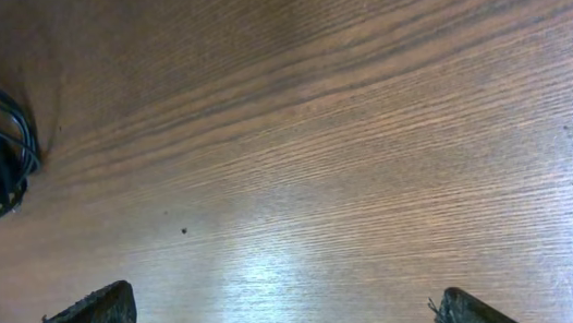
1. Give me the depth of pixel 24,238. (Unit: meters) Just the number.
0.380
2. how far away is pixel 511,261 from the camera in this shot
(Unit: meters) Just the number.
0.184
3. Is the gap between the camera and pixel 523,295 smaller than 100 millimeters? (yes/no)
no
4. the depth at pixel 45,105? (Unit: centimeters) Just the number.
28.1
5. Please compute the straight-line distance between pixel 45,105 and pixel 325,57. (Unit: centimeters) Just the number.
23.3
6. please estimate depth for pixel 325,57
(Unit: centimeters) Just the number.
18.2
